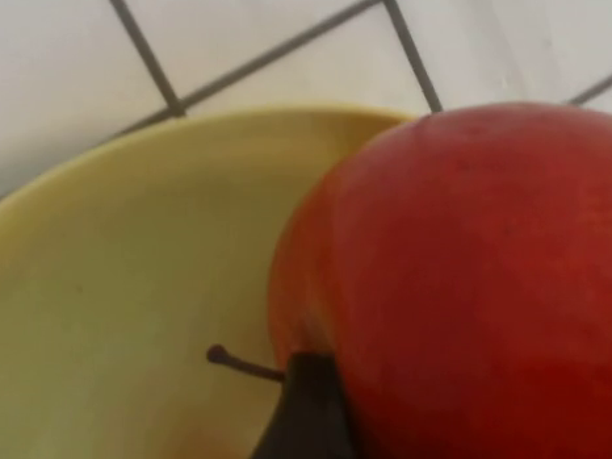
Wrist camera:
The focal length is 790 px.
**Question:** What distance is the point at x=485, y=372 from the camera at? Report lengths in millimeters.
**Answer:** Depth: 84 millimeters.

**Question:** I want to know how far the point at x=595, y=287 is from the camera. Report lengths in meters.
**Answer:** It's about 0.085 meters away.

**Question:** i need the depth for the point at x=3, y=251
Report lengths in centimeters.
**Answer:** Depth: 15.6 centimeters.

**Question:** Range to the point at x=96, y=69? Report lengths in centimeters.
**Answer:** The depth is 16.1 centimeters.

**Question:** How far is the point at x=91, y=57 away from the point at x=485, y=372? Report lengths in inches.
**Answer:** They're about 4.3 inches apart.

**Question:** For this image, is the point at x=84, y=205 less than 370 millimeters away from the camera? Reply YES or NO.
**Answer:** YES

